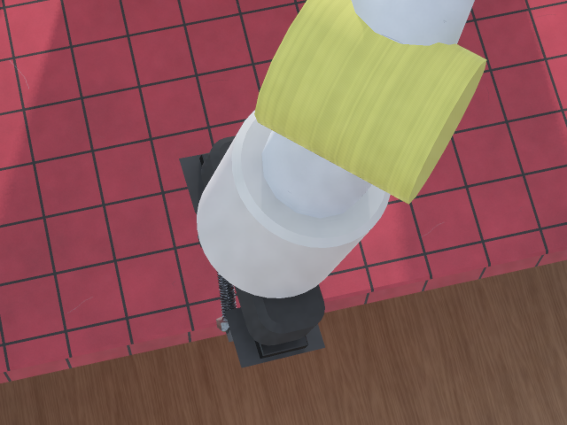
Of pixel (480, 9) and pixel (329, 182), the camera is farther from pixel (480, 9).
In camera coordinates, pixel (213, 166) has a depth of 648 mm.
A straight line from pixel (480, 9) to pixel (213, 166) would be 461 mm long.
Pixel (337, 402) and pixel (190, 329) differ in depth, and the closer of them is pixel (190, 329).
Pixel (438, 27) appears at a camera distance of 494 mm.
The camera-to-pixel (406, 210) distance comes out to 999 mm.
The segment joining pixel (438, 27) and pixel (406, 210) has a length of 510 mm.
